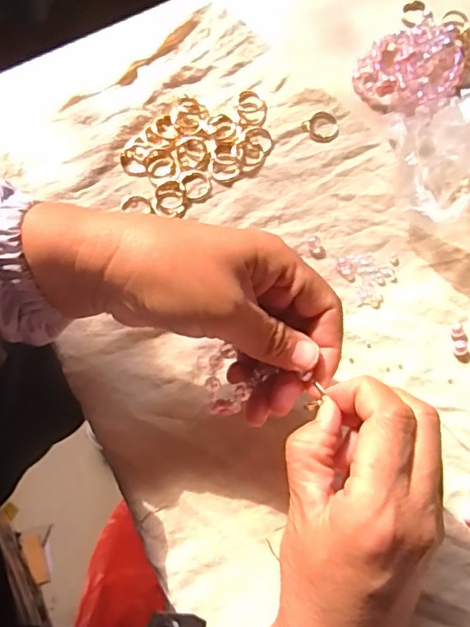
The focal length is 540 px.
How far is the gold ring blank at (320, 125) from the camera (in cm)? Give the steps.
Endpoints: (302, 127), (339, 127)
Real size: about 2.7 cm
Apparent size = 339 - 302 = 37 px
Depth = focal length * real size / apparent size = 540 * 2.7 / 37 = 39.4 cm
